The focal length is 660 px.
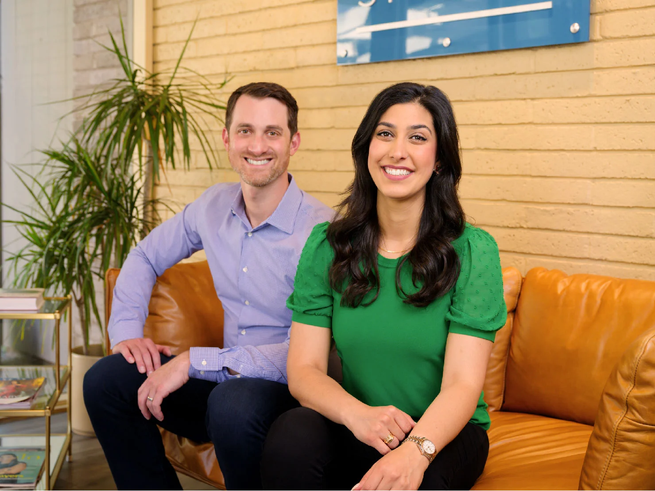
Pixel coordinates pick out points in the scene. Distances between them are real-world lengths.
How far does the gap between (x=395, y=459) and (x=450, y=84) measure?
66.7 inches

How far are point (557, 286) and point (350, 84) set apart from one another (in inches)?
52.4

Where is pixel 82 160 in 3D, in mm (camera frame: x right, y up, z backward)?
(-1082, 378, -2880)

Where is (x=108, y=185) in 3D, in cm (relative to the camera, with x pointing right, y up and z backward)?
(-95, 26, -283)

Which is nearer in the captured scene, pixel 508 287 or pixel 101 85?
pixel 508 287

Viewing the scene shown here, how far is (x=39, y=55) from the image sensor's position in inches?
133

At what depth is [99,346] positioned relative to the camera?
10.0ft

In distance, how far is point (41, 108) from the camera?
3.40m

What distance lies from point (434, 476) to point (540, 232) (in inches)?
52.8

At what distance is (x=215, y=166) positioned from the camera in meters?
3.46

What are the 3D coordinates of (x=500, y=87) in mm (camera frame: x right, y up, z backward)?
(645, 589, -2464)

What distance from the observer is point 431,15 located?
8.38 ft

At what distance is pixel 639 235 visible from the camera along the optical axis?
2222 millimetres

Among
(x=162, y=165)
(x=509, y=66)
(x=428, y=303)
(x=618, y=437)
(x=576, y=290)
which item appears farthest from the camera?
(x=162, y=165)

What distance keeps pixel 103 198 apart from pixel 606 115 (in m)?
2.12

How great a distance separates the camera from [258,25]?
3248 mm

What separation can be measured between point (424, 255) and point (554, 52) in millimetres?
1195

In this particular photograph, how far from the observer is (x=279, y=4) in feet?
10.4

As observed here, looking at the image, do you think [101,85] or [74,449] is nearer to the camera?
[74,449]

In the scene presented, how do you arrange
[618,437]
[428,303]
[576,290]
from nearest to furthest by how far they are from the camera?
[618,437], [428,303], [576,290]

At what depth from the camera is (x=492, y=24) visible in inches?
94.9

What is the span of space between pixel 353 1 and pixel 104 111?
119 centimetres

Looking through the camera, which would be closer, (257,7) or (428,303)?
(428,303)
